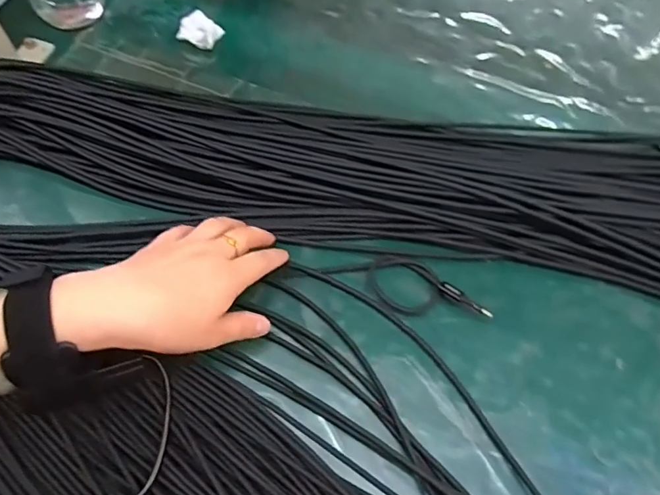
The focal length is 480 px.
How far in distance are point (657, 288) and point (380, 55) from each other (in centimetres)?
32.7

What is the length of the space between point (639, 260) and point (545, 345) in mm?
100

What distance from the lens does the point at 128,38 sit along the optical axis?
50.7 cm

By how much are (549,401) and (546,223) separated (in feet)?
0.441

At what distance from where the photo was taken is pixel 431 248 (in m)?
0.394

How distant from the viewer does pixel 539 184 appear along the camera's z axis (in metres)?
0.399

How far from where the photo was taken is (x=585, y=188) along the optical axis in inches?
15.45

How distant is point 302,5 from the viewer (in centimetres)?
54.1

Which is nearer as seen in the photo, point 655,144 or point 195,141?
point 195,141

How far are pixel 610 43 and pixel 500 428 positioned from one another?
43.7 centimetres

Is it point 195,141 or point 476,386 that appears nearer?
point 476,386

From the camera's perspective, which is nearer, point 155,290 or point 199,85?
point 155,290

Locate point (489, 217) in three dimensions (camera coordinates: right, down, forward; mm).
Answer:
(125, -22, 393)

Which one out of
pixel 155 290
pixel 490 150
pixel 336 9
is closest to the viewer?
pixel 155 290

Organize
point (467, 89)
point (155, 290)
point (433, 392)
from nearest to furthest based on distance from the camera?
1. point (155, 290)
2. point (433, 392)
3. point (467, 89)

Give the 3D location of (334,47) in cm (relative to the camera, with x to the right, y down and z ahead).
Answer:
(0.3, -20.4, 51.0)

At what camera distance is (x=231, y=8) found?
535 millimetres

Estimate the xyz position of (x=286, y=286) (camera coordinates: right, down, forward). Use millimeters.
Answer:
(-35, 31, 373)

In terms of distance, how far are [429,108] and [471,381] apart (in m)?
0.260

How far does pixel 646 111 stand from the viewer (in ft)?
1.631

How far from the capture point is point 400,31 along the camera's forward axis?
0.531 metres

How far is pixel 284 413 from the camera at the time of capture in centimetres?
32.3
